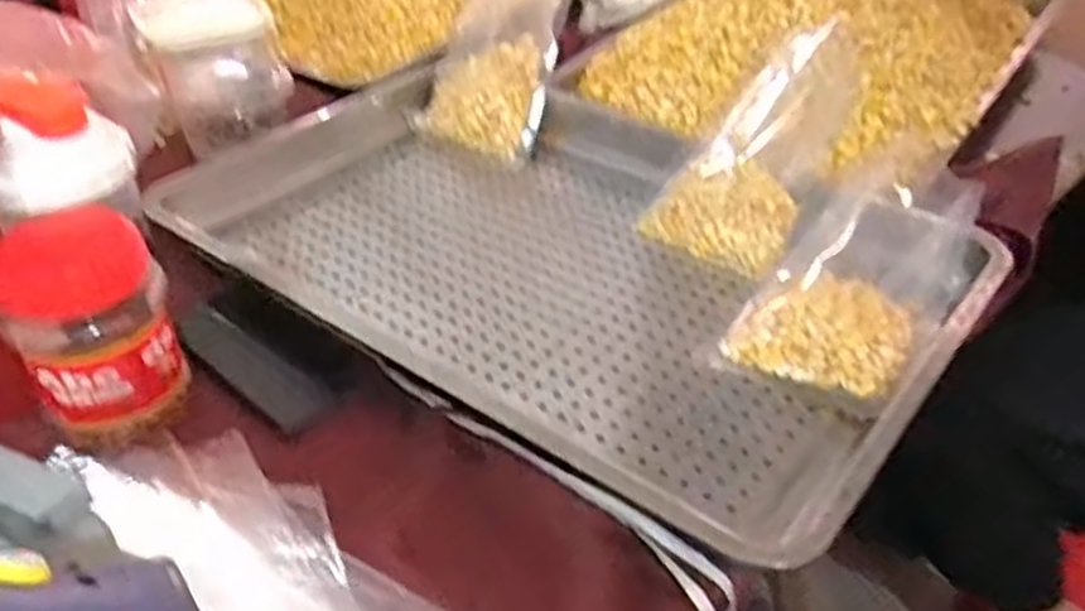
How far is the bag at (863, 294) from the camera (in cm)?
69.7
